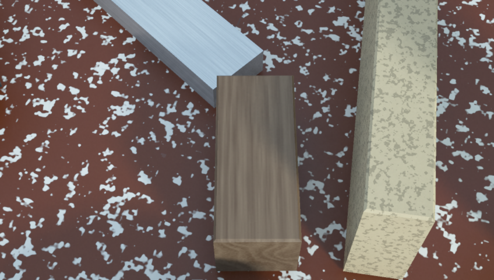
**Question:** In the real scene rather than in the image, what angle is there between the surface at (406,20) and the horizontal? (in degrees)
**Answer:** 0 deg

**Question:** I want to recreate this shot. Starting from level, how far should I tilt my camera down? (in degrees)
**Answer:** 59 deg

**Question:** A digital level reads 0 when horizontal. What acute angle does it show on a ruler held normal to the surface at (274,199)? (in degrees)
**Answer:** 90 deg

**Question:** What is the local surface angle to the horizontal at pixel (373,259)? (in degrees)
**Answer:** 90 deg

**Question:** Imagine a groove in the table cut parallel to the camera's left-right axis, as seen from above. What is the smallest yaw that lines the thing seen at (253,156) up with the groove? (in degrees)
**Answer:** 90 deg

